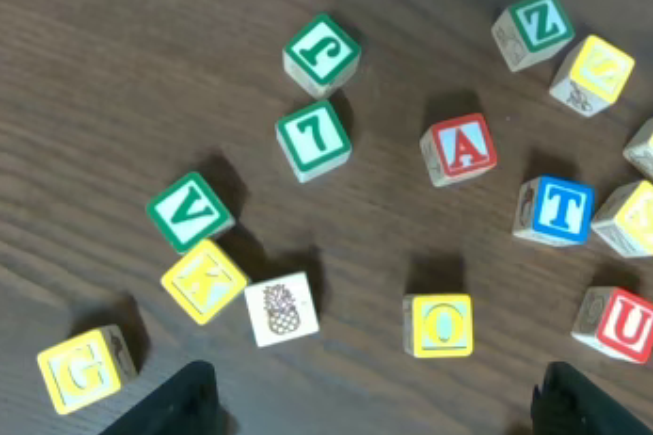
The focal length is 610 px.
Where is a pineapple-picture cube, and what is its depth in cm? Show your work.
Position in the image: (283, 313)
Edges: (273, 278), (289, 339)
Apparent size = sqrt((289 - 273)**2 + (339 - 278)**2) = 63 px
Actual size ~ 3.0 cm
Distance = focal length * actual size / apparent size = 610 * 3.0 / 63 = 29.0 cm
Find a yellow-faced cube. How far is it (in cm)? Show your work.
Position in the image: (204, 283)
Edges: (179, 304), (229, 258)
Apparent size = sqrt((229 - 179)**2 + (304 - 258)**2) = 68 px
Actual size ~ 3.1 cm
Distance = focal length * actual size / apparent size = 610 * 3.1 / 68 = 27.8 cm
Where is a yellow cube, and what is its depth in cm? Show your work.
Position in the image: (597, 66)
Edges: (572, 109), (611, 46)
Apparent size = sqrt((611 - 572)**2 + (109 - 46)**2) = 74 px
Actual size ~ 4.0 cm
Distance = focal length * actual size / apparent size = 610 * 4.0 / 74 = 33.0 cm
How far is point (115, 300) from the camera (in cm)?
31.4
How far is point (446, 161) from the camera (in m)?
0.317
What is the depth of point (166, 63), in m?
0.338
